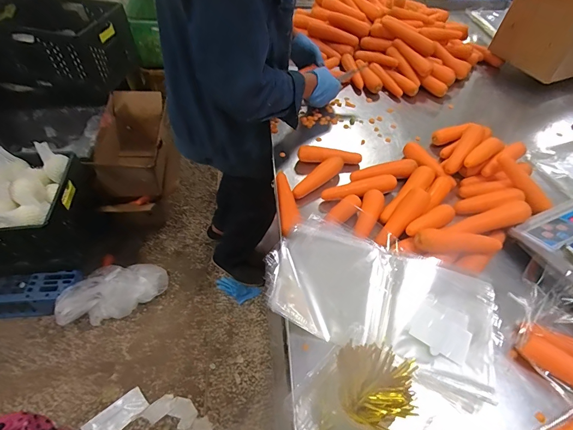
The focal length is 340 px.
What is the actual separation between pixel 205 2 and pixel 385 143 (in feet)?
1.85

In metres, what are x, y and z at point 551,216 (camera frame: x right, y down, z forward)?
(0.559, 0.003, 0.715)

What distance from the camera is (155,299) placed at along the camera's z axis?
1483 millimetres

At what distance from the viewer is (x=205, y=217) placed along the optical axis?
172.7 cm

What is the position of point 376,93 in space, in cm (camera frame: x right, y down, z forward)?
(28.2, -38.1, 106.6)

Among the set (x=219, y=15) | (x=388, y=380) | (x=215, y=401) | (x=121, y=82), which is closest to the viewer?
(x=388, y=380)

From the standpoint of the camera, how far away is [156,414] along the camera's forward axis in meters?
1.22

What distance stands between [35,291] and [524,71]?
1901 mm

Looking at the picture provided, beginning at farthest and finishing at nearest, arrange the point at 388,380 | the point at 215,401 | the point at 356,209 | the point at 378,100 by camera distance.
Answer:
the point at 215,401 → the point at 378,100 → the point at 356,209 → the point at 388,380

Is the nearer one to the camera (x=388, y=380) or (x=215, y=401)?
(x=388, y=380)

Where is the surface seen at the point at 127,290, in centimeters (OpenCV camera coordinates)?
(-64.7, 30.8, 138.6)

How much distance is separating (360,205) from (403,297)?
8.72 inches

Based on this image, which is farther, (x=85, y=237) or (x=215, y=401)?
(x=85, y=237)

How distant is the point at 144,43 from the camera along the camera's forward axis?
1842 mm

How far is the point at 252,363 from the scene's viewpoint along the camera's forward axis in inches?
52.98

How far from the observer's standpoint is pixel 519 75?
3.896 ft

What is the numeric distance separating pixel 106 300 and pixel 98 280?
0.312ft

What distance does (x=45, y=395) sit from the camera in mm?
1213

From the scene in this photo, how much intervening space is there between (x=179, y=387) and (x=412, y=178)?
3.667 feet

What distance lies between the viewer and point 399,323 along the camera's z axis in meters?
0.59

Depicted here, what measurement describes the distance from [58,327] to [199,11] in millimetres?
1340

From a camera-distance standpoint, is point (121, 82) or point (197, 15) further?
point (121, 82)

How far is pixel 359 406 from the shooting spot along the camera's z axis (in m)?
0.49
